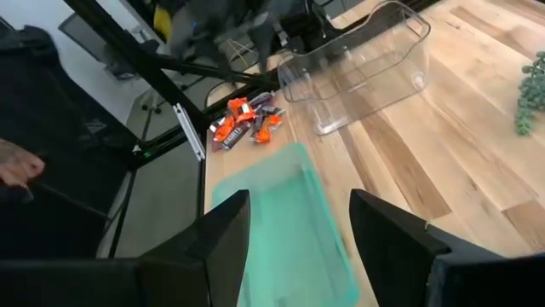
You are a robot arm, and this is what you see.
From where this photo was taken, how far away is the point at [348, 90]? Around 0.485 m.
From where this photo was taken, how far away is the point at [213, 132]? Around 0.690 m.
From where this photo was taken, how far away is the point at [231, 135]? Around 0.663 m.
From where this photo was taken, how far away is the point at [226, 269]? Around 0.073 m.
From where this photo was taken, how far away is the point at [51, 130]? Around 2.099 m.
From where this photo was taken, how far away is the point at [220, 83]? Around 0.872 m.
